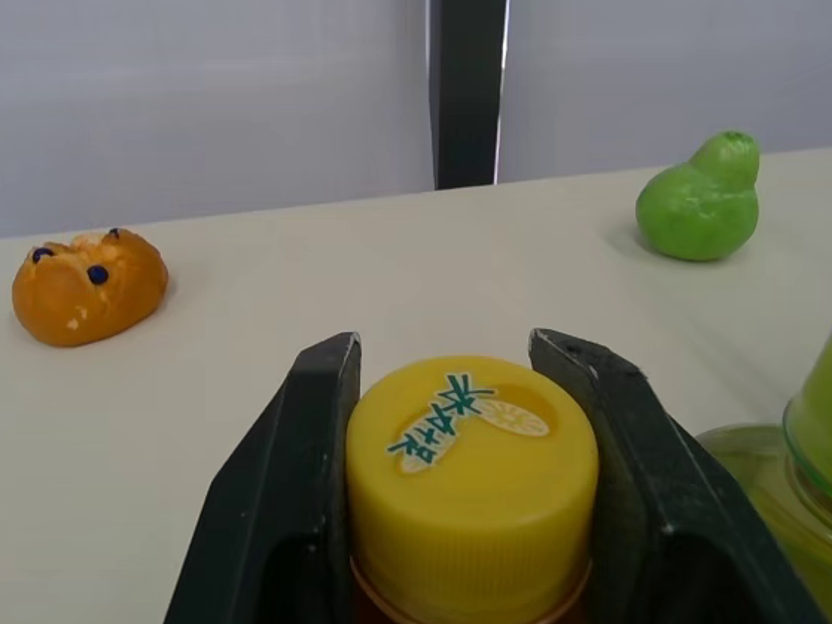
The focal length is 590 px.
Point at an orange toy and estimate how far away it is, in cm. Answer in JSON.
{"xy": [84, 292], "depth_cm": 33.2}
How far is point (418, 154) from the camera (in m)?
0.67
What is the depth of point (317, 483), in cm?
6.1
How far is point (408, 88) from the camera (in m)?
0.62
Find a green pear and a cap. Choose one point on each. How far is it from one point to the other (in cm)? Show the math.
Green pear: pixel (698, 210), depth ≈ 38.5 cm
Cap: pixel (474, 453), depth ≈ 6.9 cm
Gap in the image plane ≈ 20.2 cm
Depth gap = 38.5 − 6.9 = 31.6 cm
Total distance = √(gap in the image plane² + depth gap²) = √(20.2² + 31.6²) = 37.5 cm
